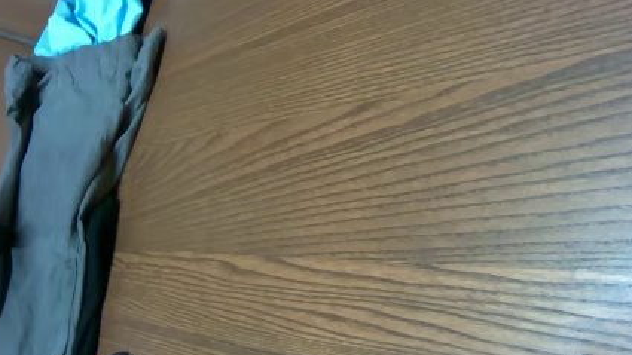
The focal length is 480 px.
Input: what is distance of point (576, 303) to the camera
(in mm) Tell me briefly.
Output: The estimated depth of point (576, 303) from the camera is 236 millimetres.
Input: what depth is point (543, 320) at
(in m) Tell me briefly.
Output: Point (543, 320) has a depth from the camera of 0.245 metres.
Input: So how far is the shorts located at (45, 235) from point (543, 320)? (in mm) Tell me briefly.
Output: The direct distance between the shorts located at (45, 235) and point (543, 320) works out to 572 millimetres.
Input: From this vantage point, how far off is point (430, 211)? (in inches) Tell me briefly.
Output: Point (430, 211) is at a depth of 12.1 inches.
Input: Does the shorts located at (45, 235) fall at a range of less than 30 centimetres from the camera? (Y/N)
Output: N.
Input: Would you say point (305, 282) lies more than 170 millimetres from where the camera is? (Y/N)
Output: Y.
